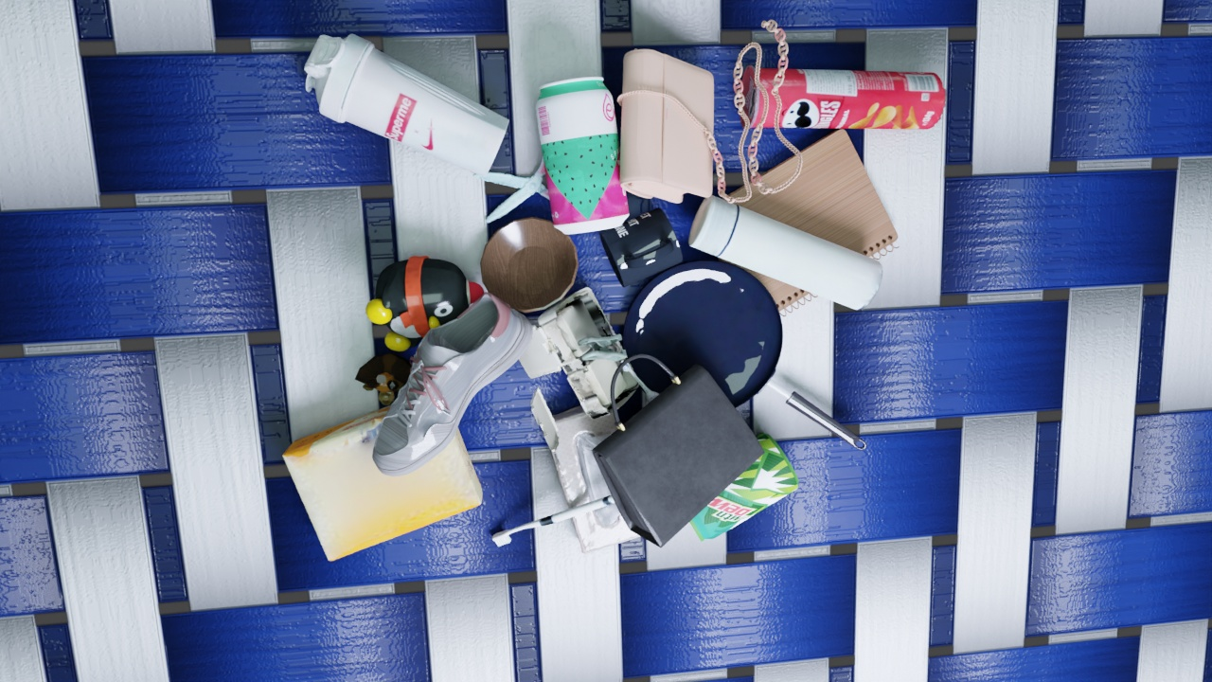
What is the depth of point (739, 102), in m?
0.891
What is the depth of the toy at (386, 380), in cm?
101.6
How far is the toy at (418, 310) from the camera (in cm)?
100.4
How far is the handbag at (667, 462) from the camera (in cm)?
101.9
